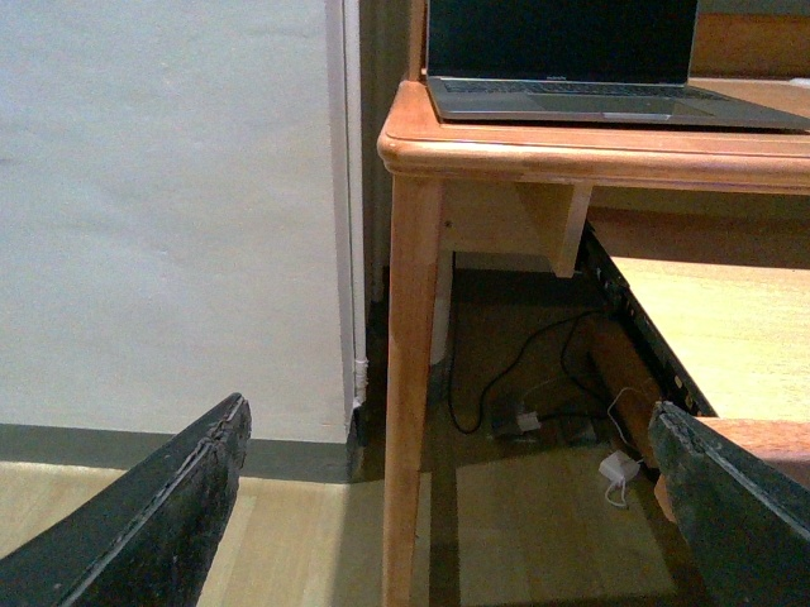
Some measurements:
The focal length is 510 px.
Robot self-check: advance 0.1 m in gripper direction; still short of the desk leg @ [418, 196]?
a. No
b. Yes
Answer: b.
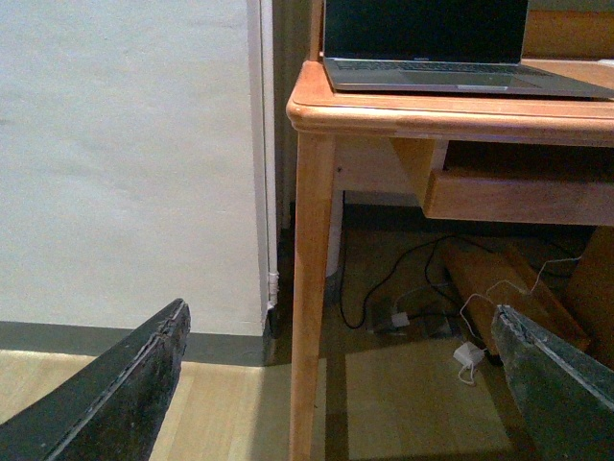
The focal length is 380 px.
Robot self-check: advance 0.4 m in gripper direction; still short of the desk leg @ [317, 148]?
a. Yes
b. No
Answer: b.
